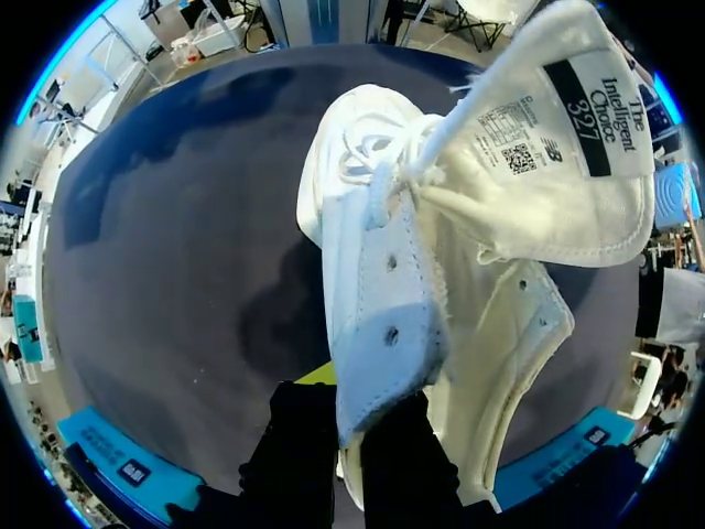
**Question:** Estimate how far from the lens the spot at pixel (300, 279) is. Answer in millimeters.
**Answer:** around 207mm

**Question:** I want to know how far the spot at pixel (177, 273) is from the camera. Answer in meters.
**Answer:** around 0.204m

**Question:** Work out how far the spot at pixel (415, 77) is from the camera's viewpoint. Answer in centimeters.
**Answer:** around 22.1cm

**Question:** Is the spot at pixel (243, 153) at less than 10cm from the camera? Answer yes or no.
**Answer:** no

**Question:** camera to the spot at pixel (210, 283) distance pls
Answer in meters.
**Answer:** around 0.205m

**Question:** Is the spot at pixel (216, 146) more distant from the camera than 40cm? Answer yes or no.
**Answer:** no

